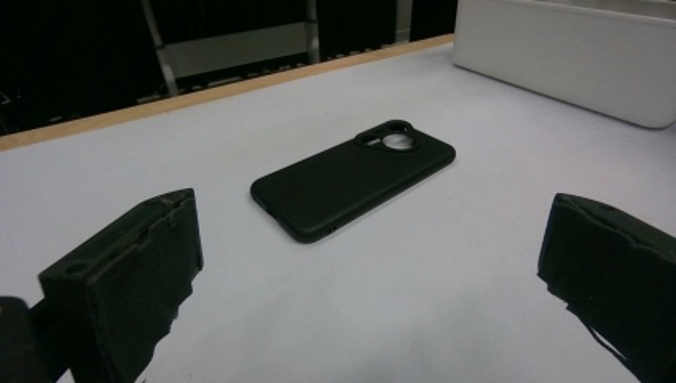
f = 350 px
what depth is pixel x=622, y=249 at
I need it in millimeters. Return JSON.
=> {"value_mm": 68}
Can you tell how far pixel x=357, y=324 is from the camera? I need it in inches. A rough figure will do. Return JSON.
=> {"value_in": 7}
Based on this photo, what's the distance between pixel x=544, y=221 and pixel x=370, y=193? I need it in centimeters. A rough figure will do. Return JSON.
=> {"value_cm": 12}
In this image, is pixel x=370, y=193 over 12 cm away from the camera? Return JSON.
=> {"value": true}
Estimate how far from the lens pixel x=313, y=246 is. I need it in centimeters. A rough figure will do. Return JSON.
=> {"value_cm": 22}
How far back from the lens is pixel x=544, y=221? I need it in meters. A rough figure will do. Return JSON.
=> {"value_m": 0.23}
